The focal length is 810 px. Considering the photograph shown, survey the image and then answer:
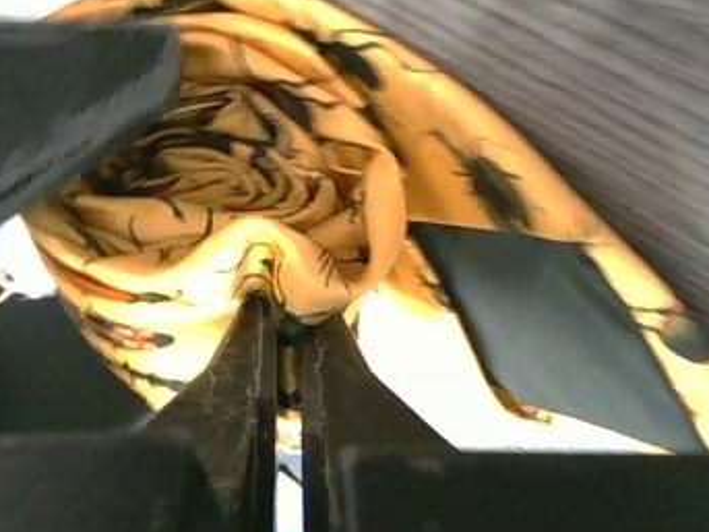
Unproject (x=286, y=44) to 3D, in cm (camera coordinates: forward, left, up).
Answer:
(12.5, 1.1, 3.5)

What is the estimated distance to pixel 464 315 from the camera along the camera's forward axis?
0.15 metres

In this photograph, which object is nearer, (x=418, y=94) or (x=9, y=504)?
(x=9, y=504)

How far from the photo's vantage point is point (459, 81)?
0.11 metres

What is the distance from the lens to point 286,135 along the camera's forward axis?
0.13 m

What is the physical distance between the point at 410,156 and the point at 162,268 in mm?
43

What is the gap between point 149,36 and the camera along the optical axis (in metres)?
0.11

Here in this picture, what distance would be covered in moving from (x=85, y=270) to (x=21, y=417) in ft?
0.19

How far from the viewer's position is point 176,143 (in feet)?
0.44

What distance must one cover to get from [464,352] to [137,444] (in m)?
0.12

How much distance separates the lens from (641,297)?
0.11m

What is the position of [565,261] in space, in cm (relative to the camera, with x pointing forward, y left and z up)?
(11.5, -2.9, 0.1)

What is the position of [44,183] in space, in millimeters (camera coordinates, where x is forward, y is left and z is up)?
(106, 41, 11)

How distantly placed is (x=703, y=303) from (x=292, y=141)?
65mm

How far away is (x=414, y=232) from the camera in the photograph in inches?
5.52

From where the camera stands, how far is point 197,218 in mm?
128

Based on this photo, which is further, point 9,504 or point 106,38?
point 106,38

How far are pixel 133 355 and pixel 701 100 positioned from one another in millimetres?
99

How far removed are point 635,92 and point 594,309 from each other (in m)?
0.04

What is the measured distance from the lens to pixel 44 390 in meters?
0.17
